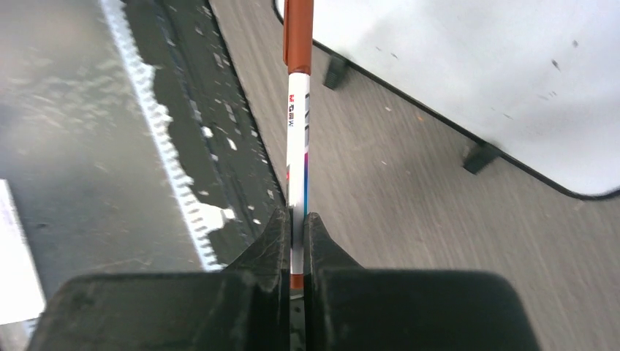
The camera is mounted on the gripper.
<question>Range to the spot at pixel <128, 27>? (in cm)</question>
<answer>36.6 centimeters.</answer>
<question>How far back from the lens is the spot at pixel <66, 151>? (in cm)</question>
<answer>Looks like 42.4 centimeters.</answer>
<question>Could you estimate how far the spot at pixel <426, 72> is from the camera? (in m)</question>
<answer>0.231 meters, roughly.</answer>
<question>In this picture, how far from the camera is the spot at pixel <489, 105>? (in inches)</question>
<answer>Roughly 8.7 inches.</answer>
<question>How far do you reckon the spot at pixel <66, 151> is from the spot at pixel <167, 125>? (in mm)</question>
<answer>Looks like 176 millimeters.</answer>
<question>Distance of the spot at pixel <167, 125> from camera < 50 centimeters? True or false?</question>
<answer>True</answer>
